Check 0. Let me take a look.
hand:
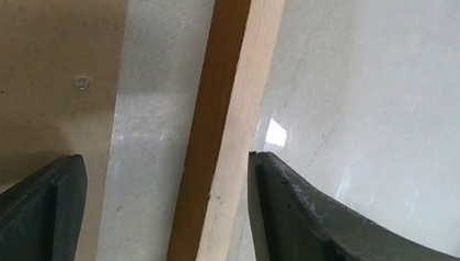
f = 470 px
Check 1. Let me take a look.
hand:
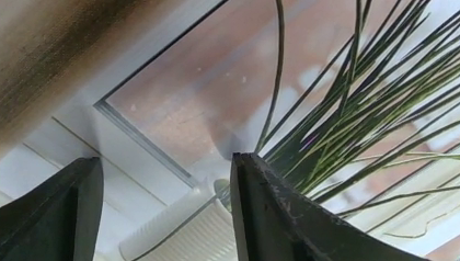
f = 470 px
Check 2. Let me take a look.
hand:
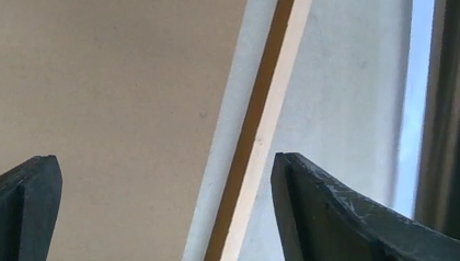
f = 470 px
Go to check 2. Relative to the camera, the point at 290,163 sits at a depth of 14.4cm.
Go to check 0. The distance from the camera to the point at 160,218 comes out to 18.7cm.
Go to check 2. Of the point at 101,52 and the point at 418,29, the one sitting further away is the point at 418,29.
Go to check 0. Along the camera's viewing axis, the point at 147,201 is 18.0cm out.
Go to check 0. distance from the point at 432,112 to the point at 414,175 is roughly 4.0cm
